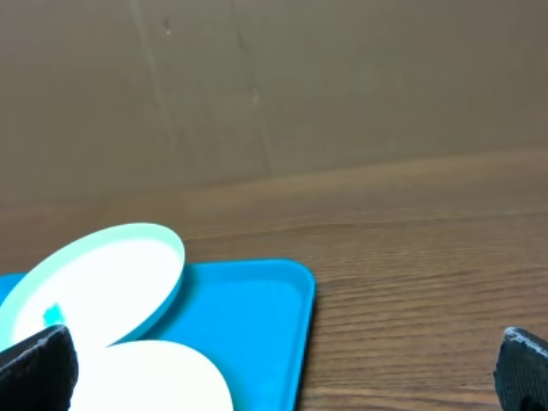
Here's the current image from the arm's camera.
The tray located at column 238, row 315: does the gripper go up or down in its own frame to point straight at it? Down.
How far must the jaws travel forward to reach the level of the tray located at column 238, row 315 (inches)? About 9.0 inches.
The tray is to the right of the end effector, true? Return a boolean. False
